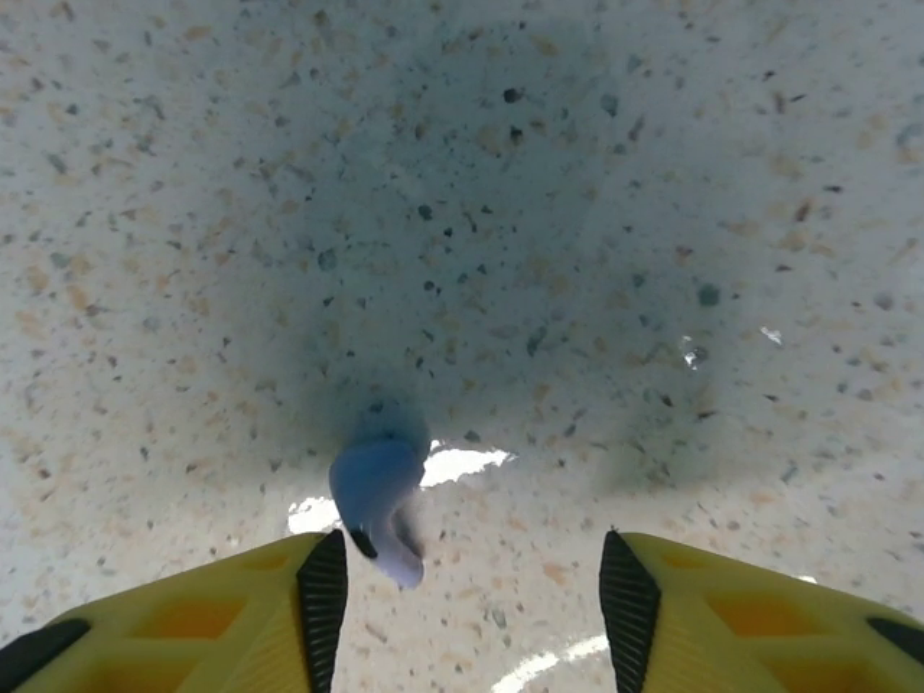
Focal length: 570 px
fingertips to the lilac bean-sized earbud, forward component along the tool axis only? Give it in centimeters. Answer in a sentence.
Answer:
That'd be 0.9 cm.
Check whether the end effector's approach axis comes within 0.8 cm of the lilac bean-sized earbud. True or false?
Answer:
False
